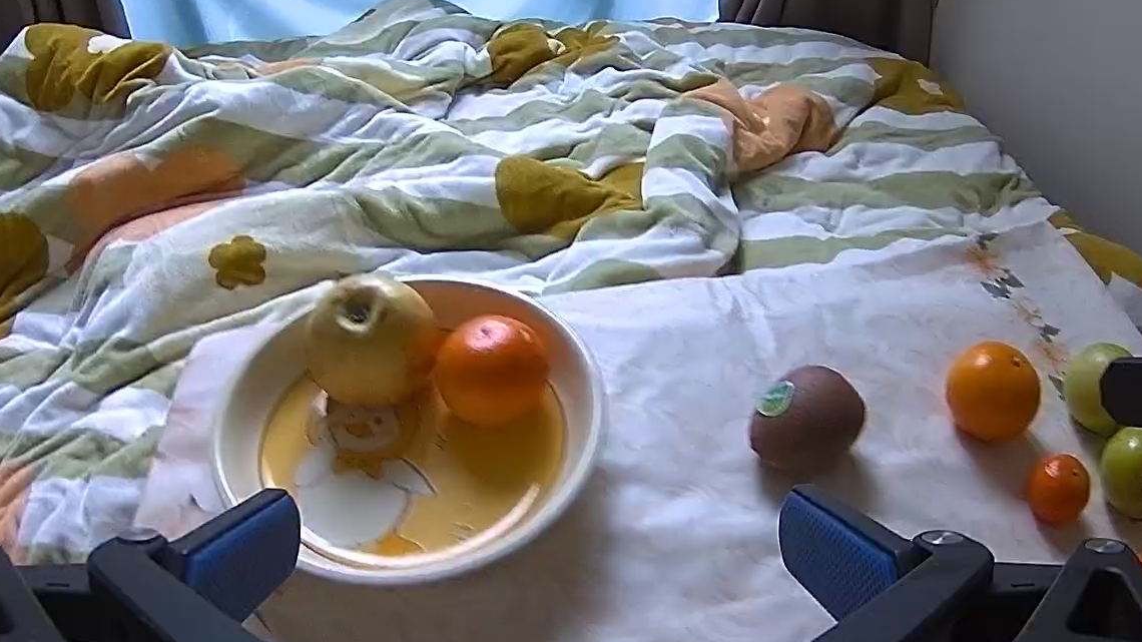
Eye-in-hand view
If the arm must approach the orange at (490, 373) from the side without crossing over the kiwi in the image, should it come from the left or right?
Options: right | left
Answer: left
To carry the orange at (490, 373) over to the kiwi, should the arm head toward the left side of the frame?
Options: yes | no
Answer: no
